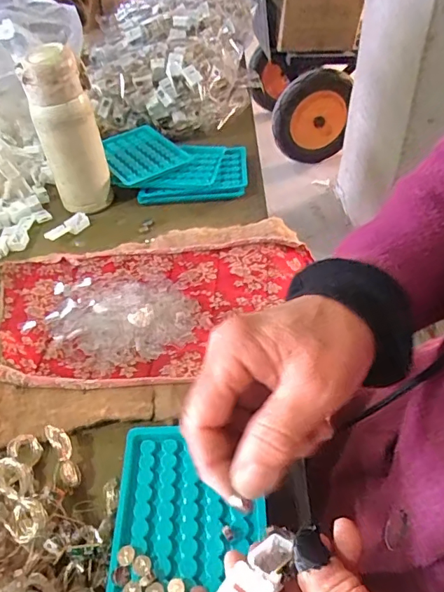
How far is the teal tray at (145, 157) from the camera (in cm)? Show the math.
Edge pixels: (112, 178), (187, 153)
Physical size ≈ 10.4 cm
Size in pixels = √((187 − 112)² + (178 − 153)²) = 79 px
Focal length ≈ 470 px
Distance from the camera = focal length × physical size / size in pixels = 470 × 10.4 / 79 = 61.9 cm
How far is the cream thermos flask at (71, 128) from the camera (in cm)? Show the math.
Edge pixels: (39, 46), (96, 213)
Physical size ≈ 19.9 cm
Size in pixels = √((96 − 39)² + (213 − 46)²) = 176 px
Distance from the camera = focal length × physical size / size in pixels = 470 × 19.9 / 176 = 53.1 cm
